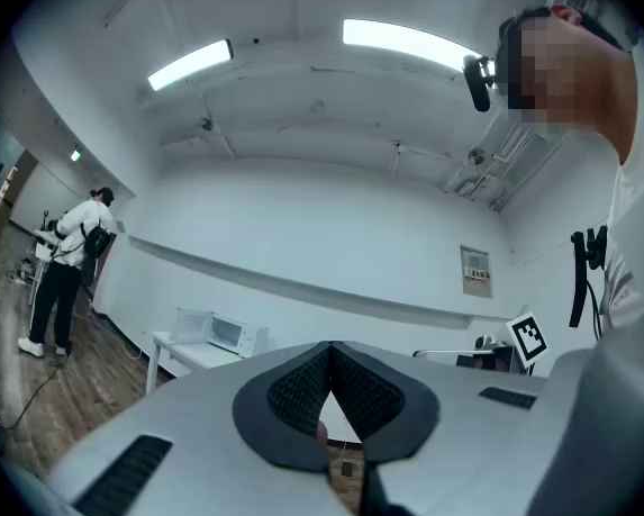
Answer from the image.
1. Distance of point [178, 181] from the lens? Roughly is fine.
2.3 m or so.
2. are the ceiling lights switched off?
No, the ceiling lights are on.
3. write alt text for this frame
Fisheye gripper view of a white-walled room with a microwave on a white table and two people nearby.
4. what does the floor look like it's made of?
It looks like wood or wood-effect planks.
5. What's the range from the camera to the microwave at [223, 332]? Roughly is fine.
Somewhere near 1.4 m.
